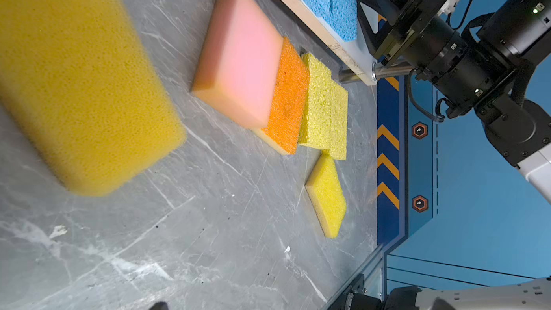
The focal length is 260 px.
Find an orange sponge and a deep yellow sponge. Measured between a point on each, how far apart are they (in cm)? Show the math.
Orange sponge: pixel (291, 89), depth ≈ 32.1 cm
Deep yellow sponge: pixel (28, 9), depth ≈ 12.0 cm
Offset in the image plane ≈ 11.4 cm
Depth offset = 32.1 − 12.0 = 20.1 cm
Straight-line distance = √(offset in the image plane² + depth offset²) = √(11.4² + 20.1²) = 23.1 cm
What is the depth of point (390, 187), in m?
0.804
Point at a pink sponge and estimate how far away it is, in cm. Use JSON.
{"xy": [238, 66], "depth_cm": 23.0}
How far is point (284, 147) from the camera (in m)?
0.316
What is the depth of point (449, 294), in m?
0.435
